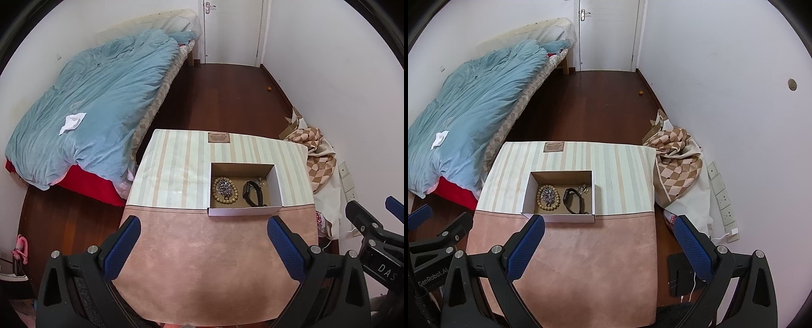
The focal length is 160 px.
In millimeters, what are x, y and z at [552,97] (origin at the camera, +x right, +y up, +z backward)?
(-642, 842, -1542)

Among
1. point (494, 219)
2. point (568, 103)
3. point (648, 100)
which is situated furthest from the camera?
point (648, 100)

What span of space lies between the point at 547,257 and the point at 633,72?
257.5 cm

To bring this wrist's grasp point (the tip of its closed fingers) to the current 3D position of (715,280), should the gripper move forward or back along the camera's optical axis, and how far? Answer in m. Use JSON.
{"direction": "back", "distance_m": 0.086}

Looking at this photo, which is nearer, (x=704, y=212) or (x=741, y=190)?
(x=741, y=190)

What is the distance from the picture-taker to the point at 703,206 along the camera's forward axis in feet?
2.262

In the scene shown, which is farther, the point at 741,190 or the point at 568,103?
the point at 568,103

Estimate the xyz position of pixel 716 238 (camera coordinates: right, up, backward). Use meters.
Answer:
(0.581, -0.364, -0.633)

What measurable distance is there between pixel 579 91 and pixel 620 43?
103.9 centimetres

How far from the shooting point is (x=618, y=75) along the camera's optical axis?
1.980 metres

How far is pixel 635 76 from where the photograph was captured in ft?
6.597

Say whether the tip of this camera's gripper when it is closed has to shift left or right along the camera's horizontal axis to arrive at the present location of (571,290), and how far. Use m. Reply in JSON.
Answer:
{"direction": "left", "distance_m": 0.092}

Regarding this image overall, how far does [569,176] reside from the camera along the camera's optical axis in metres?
0.414

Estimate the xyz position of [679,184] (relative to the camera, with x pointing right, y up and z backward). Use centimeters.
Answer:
(36.0, -7.0, -74.5)

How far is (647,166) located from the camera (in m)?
0.510

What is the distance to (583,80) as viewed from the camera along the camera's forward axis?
1.812 metres

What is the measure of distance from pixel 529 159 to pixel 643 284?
0.516 m

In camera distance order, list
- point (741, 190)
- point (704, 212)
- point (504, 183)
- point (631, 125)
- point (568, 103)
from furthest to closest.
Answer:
1. point (568, 103)
2. point (631, 125)
3. point (704, 212)
4. point (741, 190)
5. point (504, 183)

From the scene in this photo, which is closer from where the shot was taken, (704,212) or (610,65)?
(704,212)

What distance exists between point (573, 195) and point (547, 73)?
1197mm

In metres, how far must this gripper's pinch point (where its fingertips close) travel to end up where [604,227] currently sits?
0.279

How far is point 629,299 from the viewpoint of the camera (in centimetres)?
27.9

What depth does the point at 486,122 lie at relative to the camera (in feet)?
1.525

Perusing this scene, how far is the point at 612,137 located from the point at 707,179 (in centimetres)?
76.2

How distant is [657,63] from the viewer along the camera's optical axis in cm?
130.9

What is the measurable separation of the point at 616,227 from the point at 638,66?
2.417m

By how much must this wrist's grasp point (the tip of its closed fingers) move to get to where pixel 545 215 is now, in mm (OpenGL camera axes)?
(-146, -67, -199)
